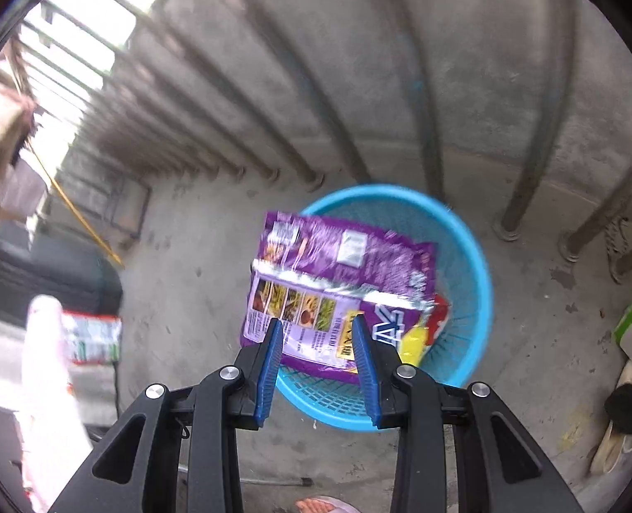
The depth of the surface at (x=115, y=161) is 109.6 cm.
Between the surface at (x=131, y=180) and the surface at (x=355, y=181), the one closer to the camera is the surface at (x=355, y=181).
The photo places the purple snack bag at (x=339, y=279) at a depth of 24.9 cm.
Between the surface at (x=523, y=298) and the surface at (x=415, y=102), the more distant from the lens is the surface at (x=523, y=298).
